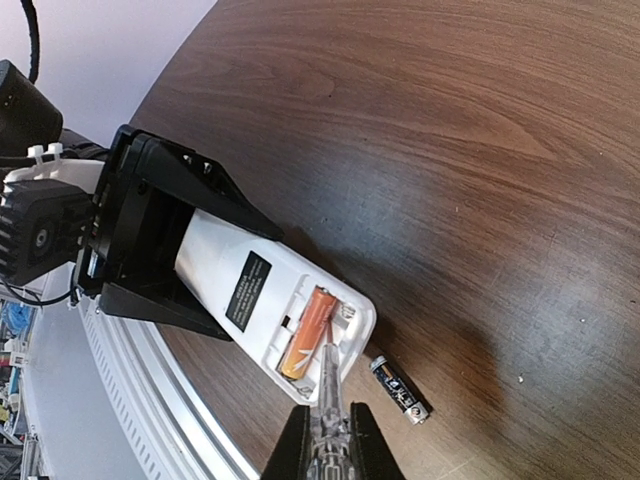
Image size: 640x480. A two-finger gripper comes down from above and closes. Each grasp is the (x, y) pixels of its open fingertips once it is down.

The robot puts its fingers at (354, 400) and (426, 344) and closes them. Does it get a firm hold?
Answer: Yes

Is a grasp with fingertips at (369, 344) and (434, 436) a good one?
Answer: Yes

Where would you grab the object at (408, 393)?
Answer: [[378, 407], [423, 370]]

